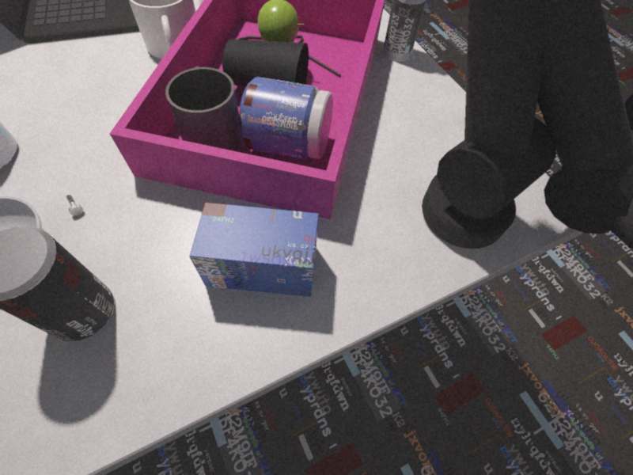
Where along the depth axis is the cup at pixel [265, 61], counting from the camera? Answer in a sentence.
Looking through the camera, the cup at pixel [265, 61] is about 51.1 cm away.
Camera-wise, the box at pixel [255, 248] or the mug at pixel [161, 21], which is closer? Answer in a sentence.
When the box at pixel [255, 248] and the mug at pixel [161, 21] are compared by distance to the camera, the closer is the box.
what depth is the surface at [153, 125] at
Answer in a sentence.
The camera's distance to the surface at [153, 125] comes out to 49.5 cm.
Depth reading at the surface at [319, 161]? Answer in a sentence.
The surface at [319, 161] appears at a camera distance of 51.8 cm.
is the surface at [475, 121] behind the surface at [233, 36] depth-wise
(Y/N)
N.
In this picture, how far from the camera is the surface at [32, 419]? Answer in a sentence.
In this image, the depth of the surface at [32, 419] is roughly 35.4 cm.
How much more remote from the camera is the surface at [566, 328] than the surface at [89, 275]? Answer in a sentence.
Seen from the camera, the surface at [566, 328] lies further off than the surface at [89, 275] by about 74.0 cm.
